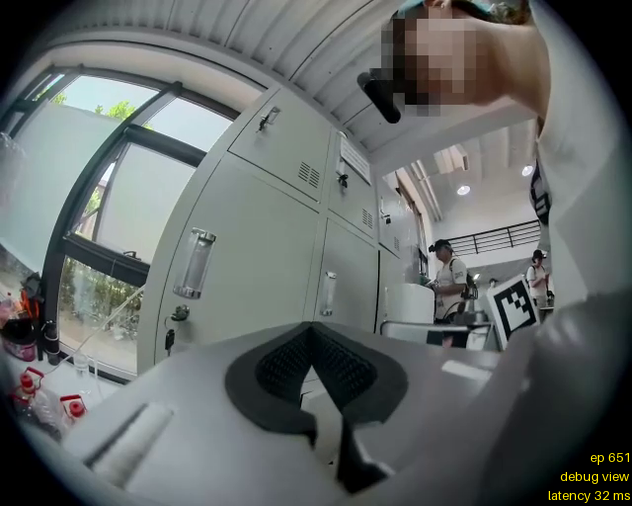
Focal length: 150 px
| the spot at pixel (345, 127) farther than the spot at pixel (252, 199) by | 3.7 ft |
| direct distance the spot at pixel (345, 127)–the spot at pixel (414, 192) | 15.9 ft |
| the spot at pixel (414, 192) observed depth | 15.6 ft |
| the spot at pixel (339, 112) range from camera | 4.1 ft |
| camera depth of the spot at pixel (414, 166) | 12.8 ft |
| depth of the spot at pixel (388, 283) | 1.9 ft |
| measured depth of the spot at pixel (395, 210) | 2.7 ft |
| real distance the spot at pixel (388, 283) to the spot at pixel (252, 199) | 1.9 ft |
